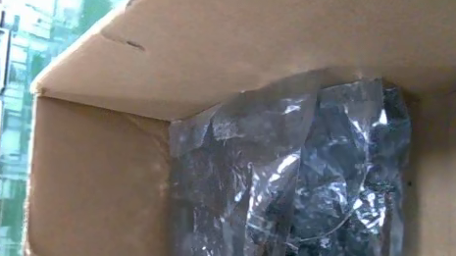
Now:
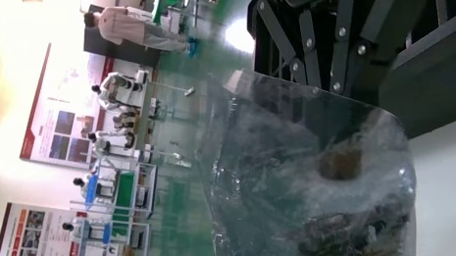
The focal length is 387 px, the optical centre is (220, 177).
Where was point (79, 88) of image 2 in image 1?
out of view
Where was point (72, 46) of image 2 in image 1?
out of view
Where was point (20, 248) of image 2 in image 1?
out of view
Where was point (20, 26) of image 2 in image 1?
out of view
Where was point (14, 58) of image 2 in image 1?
out of view
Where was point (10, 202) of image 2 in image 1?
out of view
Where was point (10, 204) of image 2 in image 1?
out of view
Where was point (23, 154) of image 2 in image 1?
out of view
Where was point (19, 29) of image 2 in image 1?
out of view
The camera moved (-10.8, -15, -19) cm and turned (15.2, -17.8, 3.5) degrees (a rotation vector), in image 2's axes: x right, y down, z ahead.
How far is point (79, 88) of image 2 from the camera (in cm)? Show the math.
Same point in image 1: out of view, so can't triangulate
Depth by eye ≈ 810.1 cm
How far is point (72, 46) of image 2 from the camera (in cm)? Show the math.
Same point in image 1: out of view, so can't triangulate
Depth by eye ≈ 824.6 cm
